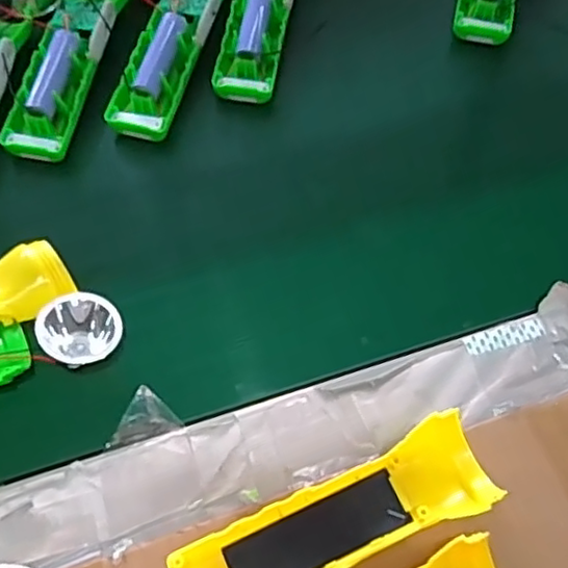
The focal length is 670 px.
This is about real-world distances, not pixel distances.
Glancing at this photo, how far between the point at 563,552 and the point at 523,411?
7.6 cm

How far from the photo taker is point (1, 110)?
0.47 metres

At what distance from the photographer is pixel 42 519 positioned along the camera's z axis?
1.137 feet

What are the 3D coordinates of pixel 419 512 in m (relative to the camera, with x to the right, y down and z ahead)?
(0.067, 0.112, 0.319)

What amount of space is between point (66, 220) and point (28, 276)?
0.08 metres

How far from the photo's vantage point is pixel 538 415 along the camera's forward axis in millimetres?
361

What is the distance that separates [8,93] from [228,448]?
28.7 cm

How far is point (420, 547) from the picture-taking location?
1.031 feet

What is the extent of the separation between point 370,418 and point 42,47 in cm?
33.9

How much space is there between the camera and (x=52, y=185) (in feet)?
1.50

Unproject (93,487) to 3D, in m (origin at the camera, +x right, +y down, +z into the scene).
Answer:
(-0.101, 0.109, 0.355)

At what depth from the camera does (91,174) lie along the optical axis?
46.4cm

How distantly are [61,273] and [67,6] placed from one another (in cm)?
22.8

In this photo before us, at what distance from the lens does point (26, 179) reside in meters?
0.46

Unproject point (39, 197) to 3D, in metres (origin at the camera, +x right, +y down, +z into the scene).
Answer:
(-0.161, -0.056, 0.457)

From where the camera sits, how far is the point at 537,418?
360 millimetres

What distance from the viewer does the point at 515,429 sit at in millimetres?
360
